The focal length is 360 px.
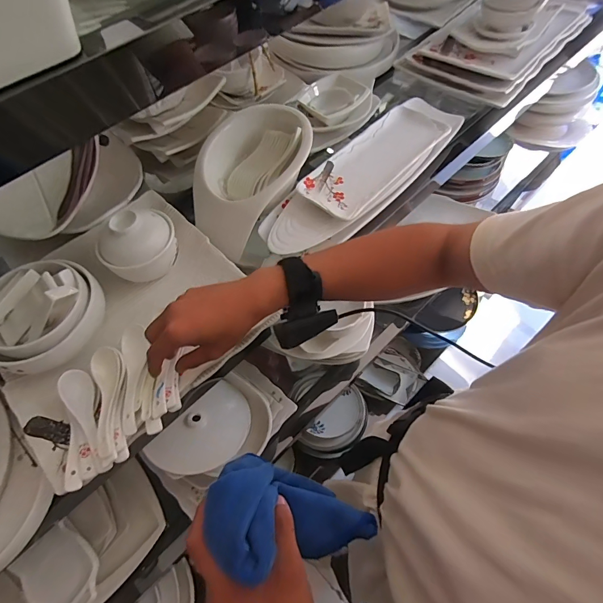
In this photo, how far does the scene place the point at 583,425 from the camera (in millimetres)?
198

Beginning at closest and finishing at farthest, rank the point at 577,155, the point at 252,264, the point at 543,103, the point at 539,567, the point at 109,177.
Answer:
the point at 539,567
the point at 109,177
the point at 252,264
the point at 543,103
the point at 577,155

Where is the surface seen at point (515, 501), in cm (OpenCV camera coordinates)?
(13.4, 12.6, 22.5)

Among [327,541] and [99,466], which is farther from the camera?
[99,466]

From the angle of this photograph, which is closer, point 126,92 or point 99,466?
point 99,466

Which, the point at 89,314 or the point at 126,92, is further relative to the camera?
the point at 126,92

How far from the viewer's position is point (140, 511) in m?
0.671

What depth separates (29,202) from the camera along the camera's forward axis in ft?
1.532

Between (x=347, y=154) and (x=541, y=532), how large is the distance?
58.3 centimetres

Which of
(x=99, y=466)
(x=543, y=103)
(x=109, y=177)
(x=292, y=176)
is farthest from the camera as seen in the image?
(x=543, y=103)

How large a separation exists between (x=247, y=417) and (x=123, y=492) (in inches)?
10.72

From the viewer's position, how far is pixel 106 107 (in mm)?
614

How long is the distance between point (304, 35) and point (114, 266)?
0.684 m

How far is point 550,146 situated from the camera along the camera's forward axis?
1.136m

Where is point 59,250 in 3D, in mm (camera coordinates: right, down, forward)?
(-383, -80, 552)

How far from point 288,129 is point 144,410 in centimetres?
51.6

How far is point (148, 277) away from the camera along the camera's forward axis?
50.2 cm

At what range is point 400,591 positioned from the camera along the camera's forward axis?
311 mm

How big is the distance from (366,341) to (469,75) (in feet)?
1.881

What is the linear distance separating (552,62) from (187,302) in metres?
0.949

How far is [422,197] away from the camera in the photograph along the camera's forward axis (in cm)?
80.9

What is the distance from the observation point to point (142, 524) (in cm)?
66.2

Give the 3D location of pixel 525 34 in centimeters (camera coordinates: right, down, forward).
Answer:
(46.1, -55.0, 75.9)
